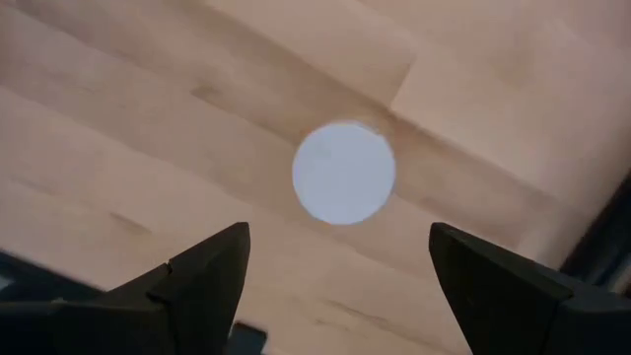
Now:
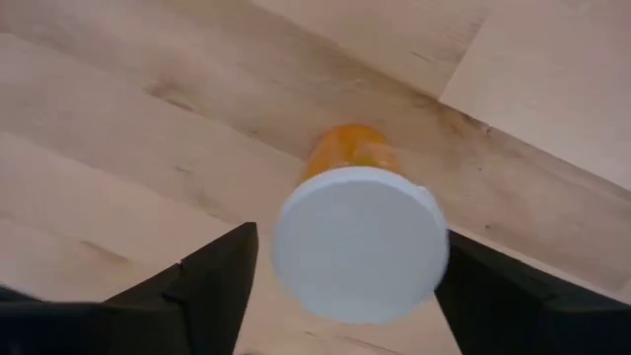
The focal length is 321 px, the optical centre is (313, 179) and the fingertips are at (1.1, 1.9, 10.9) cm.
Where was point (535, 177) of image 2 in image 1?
[453, 165]
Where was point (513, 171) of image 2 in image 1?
[438, 160]
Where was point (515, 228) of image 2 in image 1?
[443, 201]
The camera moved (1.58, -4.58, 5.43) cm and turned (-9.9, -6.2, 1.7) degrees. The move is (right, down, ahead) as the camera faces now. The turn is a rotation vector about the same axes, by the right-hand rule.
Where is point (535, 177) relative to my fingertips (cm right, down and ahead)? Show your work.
Match in image 1: (453, 165)
Lens distortion: small
With the camera's turn undone = (453, 165) rotated by (9.9, 6.2, -1.7) degrees = (499, 101)
Parallax in y = 101 - 177 = -76 px
Pixels from centre = 101 - 179 = -78 px
Depth = (focal length × move down - pixels from centre × move ahead) / parallax = (321 × (-4.58) - (-78) × 5.43) / (-76) = (-1470.18 - (-423.54)) / (-76) = -1046.64 / (-76) = 13.8 cm
Right of the camera ≈ 9.7 cm
Down from the camera ≈ -0.1 cm
From the fingertips = (right, down, depth) - fingertips = (9.7, -0.1, 13.8) - (1.1, 1.9, 10.9) = (8.6, -2.0, 2.9) cm
Between the fingers? no
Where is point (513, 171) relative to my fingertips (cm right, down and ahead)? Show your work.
Match in image 1: (438, 160)
Lens distortion: small
With the camera's turn undone = (438, 160) rotated by (9.9, 6.2, -1.7) degrees = (483, 96)
Parallax in y = 96 - 171 = -75 px
Pixels from centre = 96 - 179 = -83 px
Depth = (focal length × move down - pixels from centre × move ahead) / parallax = (321 × (-4.58) - (-83) × 5.43) / (-75) = (-1470.18 - (-450.69)) / (-75) = -1019.49 / (-75) = 13.6 cm
Right of the camera = (x - centre x) × depth / focal length = (513 - 313) × 13.6 / 321 = 8.5 cm
Down from the camera = (y - centre y) × depth / focal length = (171 - 179) × 13.6 / 321 = -0.3 cm
From the fingertips = (right, down, depth) - fingertips = (8.5, -0.3, 13.6) - (1.1, 1.9, 10.9) = (7.4, -2.2, 2.7) cm
Between the fingers? no
